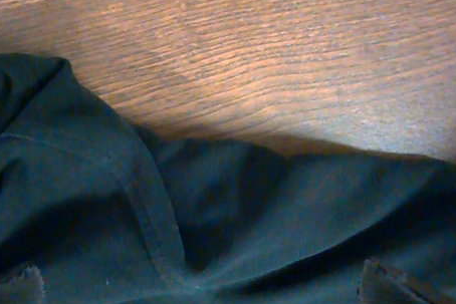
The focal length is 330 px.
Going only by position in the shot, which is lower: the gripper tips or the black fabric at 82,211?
The gripper tips.
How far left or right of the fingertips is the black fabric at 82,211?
0.059 meters to the left.
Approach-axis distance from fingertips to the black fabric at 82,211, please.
0.061 meters.
